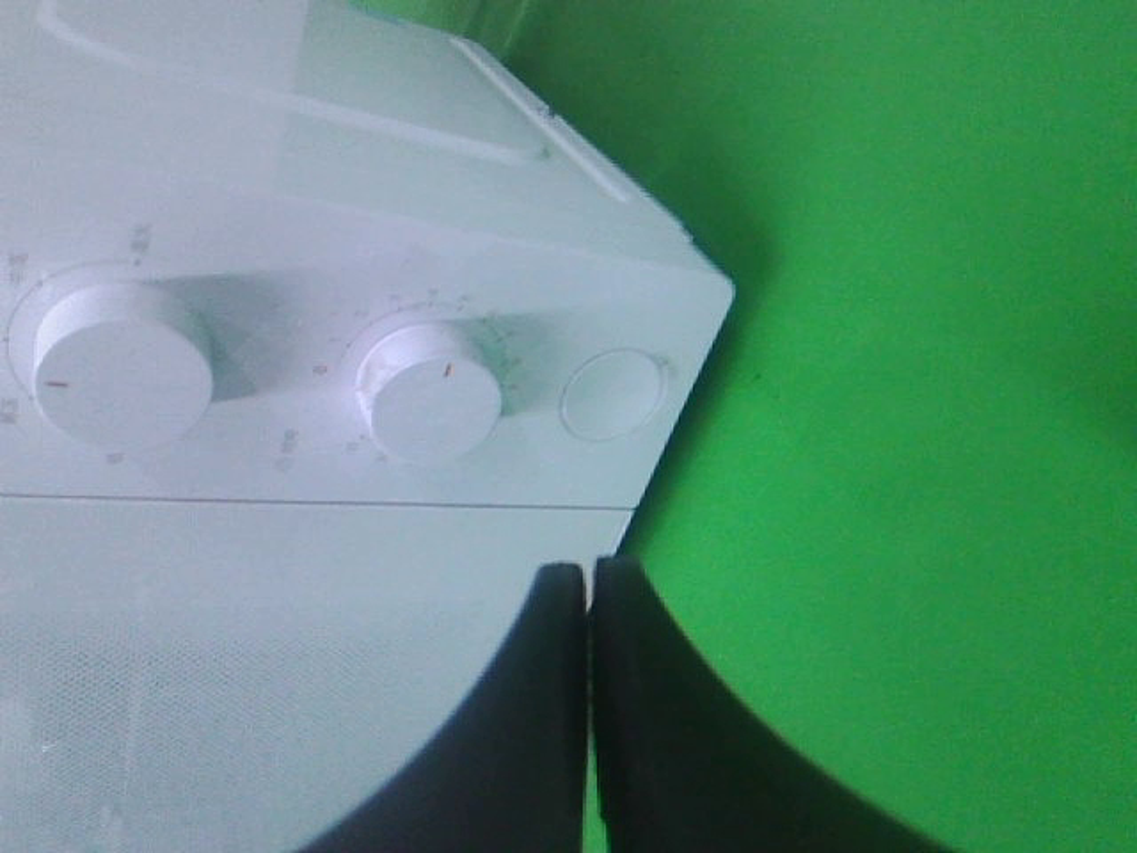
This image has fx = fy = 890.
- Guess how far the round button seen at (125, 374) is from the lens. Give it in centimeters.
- ~19.9 centimeters
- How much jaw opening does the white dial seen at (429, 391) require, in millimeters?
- ~33 millimeters
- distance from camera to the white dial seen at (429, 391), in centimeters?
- ~23.0 centimeters
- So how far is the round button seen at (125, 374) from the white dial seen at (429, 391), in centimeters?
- ~7.0 centimeters
